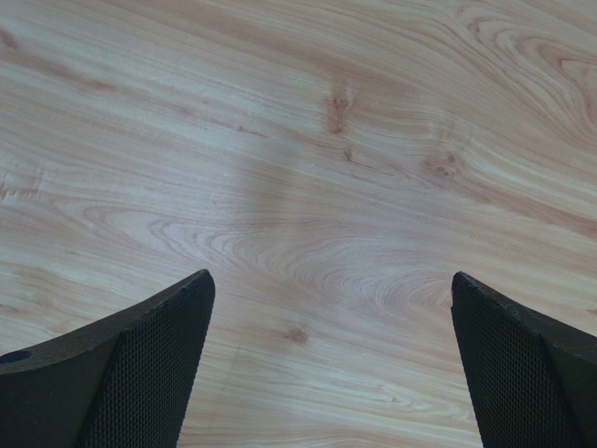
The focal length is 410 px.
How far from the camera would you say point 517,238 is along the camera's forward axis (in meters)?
0.315

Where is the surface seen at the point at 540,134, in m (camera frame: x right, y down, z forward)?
(0.185, -0.069, 0.301)

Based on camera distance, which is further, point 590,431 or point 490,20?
point 490,20

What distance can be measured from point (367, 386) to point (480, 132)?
0.714ft

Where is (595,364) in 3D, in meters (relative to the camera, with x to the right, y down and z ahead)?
(0.051, 0.024, 0.065)

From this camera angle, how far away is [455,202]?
0.307 metres

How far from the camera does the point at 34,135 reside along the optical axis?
0.919 feet

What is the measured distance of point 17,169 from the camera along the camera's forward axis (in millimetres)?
284

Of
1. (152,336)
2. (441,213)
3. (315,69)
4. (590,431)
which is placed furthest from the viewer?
(441,213)

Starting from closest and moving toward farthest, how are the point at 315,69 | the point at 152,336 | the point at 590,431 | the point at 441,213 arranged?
the point at 590,431, the point at 152,336, the point at 315,69, the point at 441,213

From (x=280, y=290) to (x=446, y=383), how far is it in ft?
0.535

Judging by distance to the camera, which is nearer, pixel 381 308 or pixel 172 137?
pixel 172 137

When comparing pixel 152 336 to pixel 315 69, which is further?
pixel 315 69

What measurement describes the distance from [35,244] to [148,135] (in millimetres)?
106

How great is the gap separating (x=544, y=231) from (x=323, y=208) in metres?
0.181

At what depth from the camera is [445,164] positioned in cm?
30.1

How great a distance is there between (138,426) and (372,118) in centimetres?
24.7

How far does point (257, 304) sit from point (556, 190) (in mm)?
250

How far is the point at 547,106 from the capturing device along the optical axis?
0.297 metres

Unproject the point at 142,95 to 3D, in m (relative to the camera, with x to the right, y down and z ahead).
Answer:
(-0.101, -0.084, 0.280)

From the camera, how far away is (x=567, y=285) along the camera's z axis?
326 mm

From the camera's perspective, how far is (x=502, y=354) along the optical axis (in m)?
0.099

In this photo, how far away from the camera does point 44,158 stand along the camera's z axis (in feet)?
0.929
